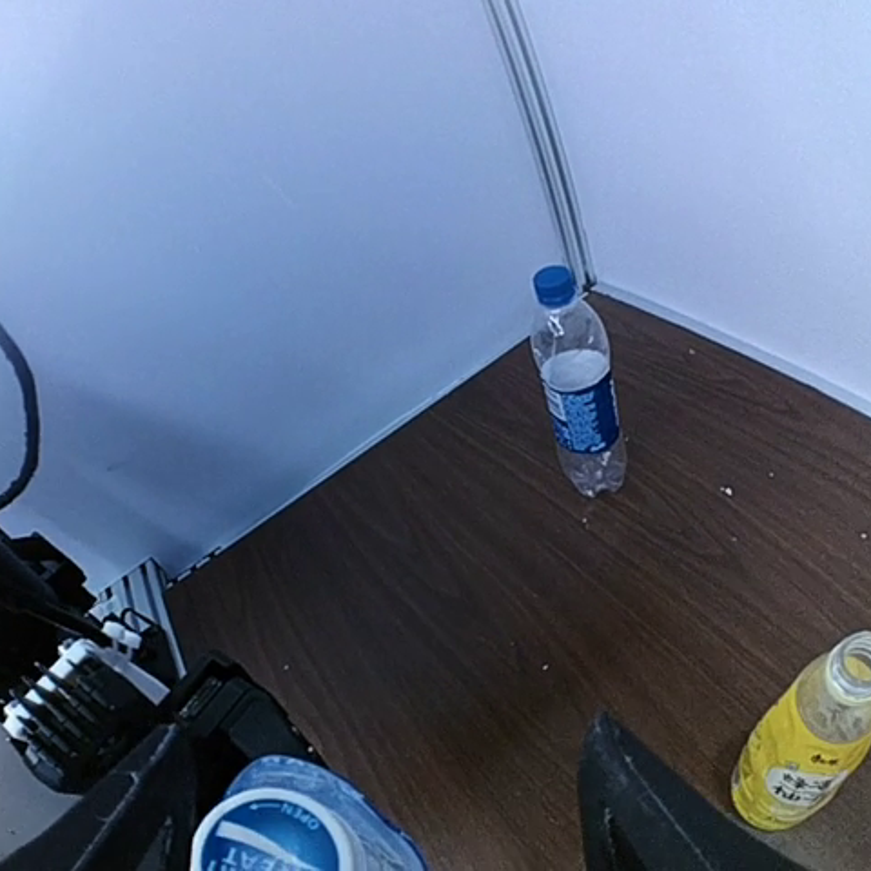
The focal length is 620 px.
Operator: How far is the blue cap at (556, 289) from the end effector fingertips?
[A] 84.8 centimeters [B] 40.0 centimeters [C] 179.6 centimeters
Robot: B
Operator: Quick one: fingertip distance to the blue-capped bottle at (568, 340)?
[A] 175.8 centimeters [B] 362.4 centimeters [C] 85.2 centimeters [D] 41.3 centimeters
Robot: D
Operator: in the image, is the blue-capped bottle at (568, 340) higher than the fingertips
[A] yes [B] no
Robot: A
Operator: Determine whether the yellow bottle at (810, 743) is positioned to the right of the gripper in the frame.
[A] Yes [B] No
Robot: A
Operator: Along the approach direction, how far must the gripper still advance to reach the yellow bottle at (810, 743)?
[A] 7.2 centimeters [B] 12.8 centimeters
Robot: A
